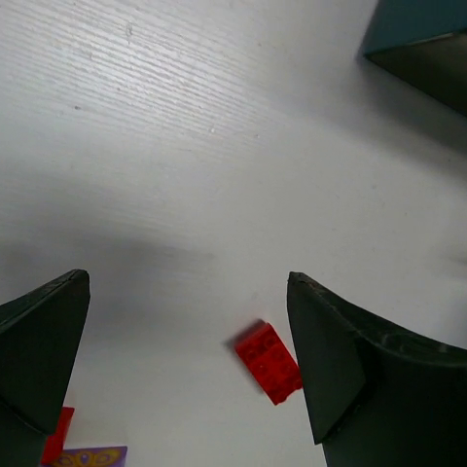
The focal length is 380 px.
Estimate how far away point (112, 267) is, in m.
0.246
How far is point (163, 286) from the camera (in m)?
0.259
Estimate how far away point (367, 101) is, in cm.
26.4
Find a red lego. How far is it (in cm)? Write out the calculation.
Location: (264, 354)
Edges: (253, 375), (287, 350)
Span in the image = sqrt((287 - 253)^2 + (375 - 350)^2) = 42 px
Actual span: about 3.1 cm
Depth = focal length * actual span / span in the image = 380 * 3.1 / 42 = 28.0 cm
